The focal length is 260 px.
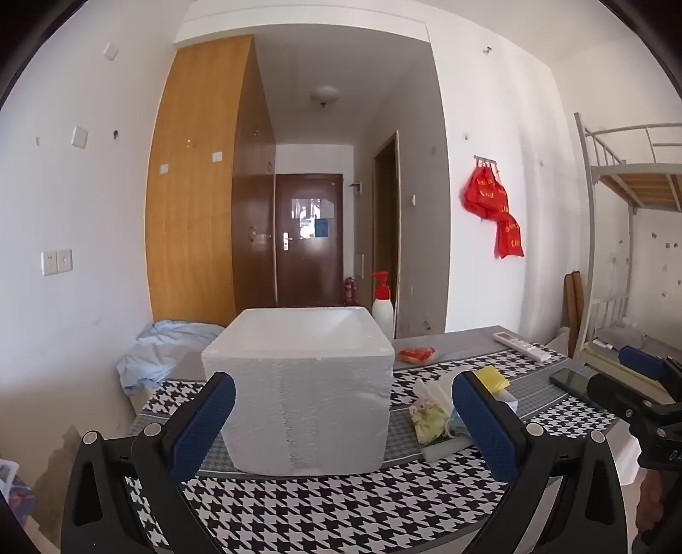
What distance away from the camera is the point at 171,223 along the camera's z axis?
1.26m

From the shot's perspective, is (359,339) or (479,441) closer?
(479,441)

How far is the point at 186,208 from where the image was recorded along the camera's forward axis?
49.54 inches

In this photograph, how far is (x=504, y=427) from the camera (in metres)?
0.07

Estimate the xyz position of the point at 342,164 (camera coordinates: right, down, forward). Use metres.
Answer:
(-0.014, -2.060, 3.724)

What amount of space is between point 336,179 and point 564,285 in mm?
3365

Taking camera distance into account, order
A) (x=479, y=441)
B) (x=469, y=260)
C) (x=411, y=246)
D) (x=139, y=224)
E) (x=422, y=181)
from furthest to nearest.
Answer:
(x=411, y=246) > (x=422, y=181) > (x=469, y=260) > (x=139, y=224) > (x=479, y=441)

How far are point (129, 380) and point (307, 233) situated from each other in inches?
129.78

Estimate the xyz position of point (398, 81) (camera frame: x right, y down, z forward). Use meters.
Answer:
(0.517, -2.010, 1.802)

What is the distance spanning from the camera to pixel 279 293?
394.4 centimetres

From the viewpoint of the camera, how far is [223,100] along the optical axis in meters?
1.14

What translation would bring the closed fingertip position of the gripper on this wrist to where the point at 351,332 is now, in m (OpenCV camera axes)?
(0.009, 0.004, 0.152)

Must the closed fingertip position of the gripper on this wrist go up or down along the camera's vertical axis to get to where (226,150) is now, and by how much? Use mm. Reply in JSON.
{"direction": "up", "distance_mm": 874}

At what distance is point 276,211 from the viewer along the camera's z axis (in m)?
3.70

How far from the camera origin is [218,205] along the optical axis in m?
1.29

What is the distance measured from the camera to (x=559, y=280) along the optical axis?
1712 millimetres

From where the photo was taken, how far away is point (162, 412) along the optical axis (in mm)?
333

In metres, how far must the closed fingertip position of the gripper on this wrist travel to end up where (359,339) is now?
0.13

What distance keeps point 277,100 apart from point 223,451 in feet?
9.86

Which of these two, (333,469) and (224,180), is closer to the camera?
(333,469)

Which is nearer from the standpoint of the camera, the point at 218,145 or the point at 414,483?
the point at 414,483

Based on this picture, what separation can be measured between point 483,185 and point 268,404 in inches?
63.98

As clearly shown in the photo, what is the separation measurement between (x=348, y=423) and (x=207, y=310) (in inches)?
55.94

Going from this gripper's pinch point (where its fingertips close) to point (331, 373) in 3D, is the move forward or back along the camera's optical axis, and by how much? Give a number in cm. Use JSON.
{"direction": "forward", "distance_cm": 9.2}

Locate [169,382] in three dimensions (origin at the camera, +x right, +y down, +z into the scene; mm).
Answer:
(-351, 174, 426)

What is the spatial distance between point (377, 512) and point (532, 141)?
241.2 centimetres

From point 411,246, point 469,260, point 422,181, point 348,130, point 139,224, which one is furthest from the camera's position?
point 348,130
